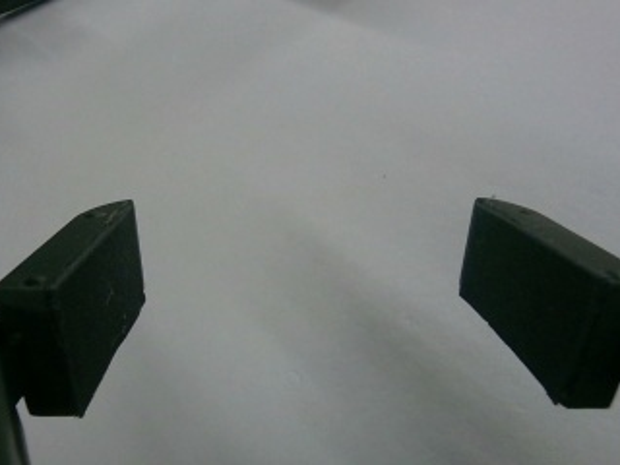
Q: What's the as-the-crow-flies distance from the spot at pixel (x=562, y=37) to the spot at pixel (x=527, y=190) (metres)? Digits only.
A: 0.089
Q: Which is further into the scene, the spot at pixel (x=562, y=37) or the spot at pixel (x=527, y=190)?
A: spot at pixel (x=562, y=37)
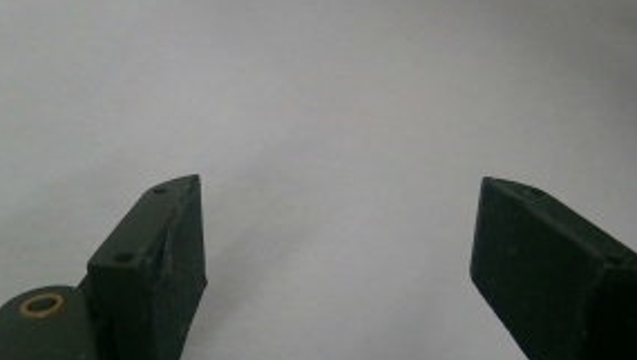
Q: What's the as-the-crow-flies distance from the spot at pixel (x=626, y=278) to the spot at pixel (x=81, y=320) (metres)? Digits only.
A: 0.076
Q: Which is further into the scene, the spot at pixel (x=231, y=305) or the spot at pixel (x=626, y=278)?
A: spot at pixel (x=231, y=305)
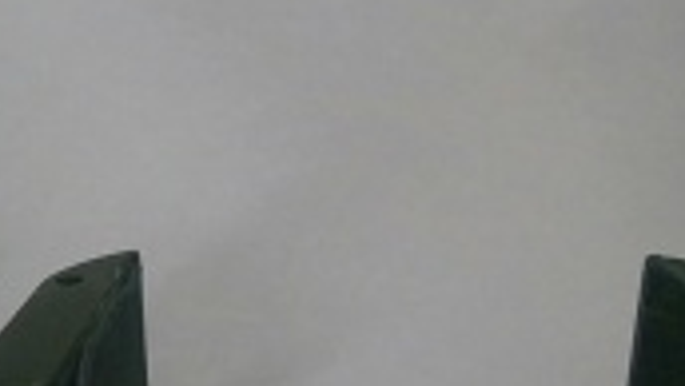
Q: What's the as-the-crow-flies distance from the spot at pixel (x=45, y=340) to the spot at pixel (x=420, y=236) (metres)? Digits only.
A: 0.113
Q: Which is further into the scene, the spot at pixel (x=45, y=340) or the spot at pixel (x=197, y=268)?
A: spot at pixel (x=197, y=268)
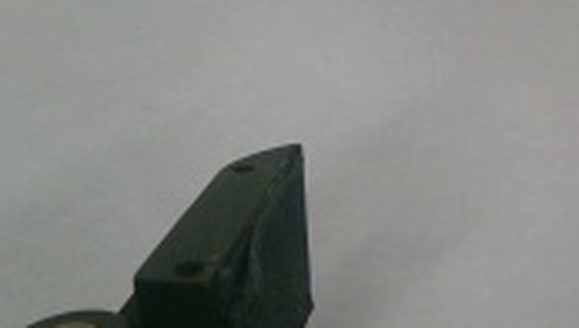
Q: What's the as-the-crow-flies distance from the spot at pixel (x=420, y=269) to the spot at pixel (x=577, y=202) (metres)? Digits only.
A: 0.043
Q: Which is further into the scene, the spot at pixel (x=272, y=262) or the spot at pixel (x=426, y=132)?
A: spot at pixel (x=426, y=132)
